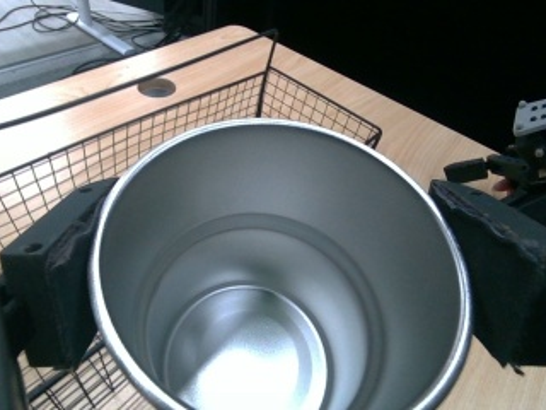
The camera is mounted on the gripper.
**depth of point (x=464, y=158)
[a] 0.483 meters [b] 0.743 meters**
[a] 0.483 meters

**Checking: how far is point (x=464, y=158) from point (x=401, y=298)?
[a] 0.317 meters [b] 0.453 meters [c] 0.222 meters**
[b] 0.453 meters

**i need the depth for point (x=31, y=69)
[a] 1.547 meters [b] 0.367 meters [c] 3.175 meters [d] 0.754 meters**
[a] 1.547 meters

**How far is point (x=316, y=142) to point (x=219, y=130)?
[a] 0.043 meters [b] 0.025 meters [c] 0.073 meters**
[b] 0.025 meters

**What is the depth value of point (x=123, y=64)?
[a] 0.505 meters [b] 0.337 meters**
[a] 0.505 meters

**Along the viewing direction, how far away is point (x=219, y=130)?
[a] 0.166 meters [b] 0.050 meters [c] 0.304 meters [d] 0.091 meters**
[d] 0.091 meters

